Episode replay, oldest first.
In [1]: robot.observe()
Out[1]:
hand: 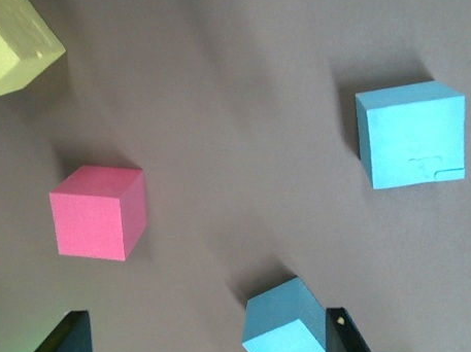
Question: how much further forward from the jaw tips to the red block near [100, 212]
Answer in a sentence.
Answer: Only counting the approach direction, the red block near [100, 212] is forward of the fingertip plane by 157 millimeters.

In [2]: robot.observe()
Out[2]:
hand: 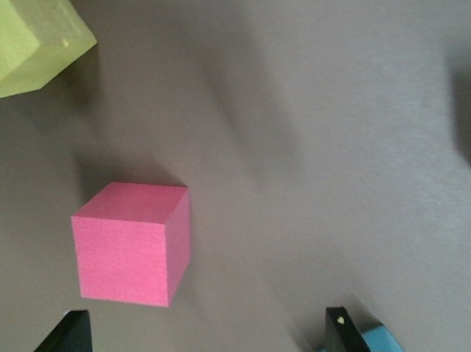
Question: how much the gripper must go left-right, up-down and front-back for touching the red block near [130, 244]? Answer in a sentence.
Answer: To land the fingertips on the red block near [130, 244], translate the gripper 52 millimeters left, 5 millimeters up and 79 millimeters forward.

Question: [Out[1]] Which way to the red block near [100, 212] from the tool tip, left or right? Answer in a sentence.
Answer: To reach the red block near [100, 212], the hand has to go left.

